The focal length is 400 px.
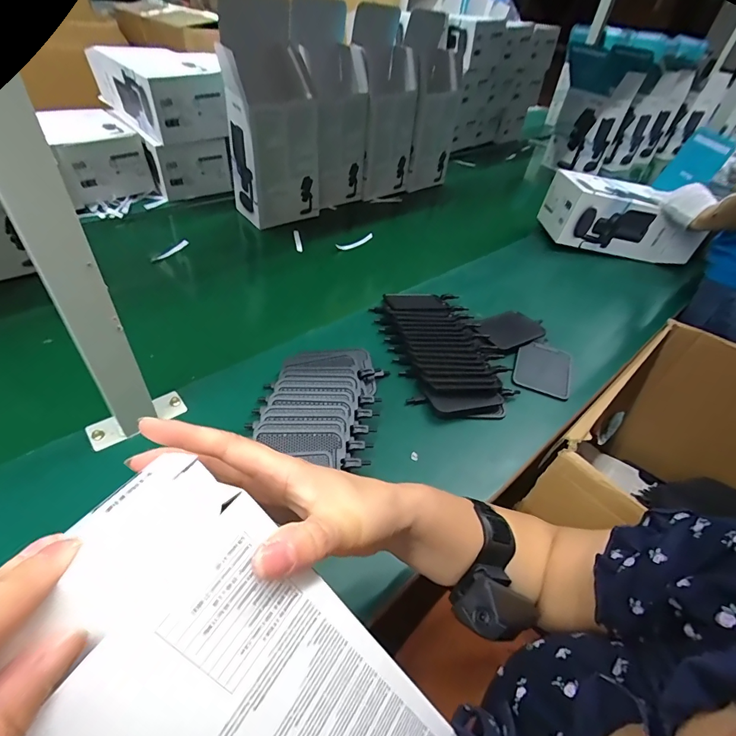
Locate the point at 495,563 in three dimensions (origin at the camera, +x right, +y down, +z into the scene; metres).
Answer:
(0.095, 0.146, 0.299)

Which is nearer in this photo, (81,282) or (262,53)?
(81,282)

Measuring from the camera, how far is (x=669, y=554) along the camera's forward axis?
0.233 m

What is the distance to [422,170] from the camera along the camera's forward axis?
107.9cm

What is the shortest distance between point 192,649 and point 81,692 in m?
0.034

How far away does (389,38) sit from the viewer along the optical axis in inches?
37.43

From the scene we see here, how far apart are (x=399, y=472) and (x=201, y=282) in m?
0.742

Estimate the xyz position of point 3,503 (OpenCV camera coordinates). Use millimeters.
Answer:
(-360, 134, 399)

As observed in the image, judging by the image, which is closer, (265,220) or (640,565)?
(640,565)

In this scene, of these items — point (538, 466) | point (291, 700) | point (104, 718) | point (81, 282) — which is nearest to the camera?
point (104, 718)

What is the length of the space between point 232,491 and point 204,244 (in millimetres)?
883

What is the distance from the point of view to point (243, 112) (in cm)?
73.2

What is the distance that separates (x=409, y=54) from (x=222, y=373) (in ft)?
3.003

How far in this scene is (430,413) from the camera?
0.512 meters

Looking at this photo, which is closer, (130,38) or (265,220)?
(265,220)

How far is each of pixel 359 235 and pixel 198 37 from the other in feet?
3.255

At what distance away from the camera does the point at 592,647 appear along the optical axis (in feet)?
0.788

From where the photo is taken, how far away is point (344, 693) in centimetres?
19.5

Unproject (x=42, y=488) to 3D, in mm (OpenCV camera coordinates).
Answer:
(-334, 124, 414)

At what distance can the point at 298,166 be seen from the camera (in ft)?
2.723

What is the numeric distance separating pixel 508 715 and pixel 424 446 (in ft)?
0.906

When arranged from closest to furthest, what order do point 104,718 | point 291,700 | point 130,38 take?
1. point 104,718
2. point 291,700
3. point 130,38

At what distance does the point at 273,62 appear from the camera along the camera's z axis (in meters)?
0.793
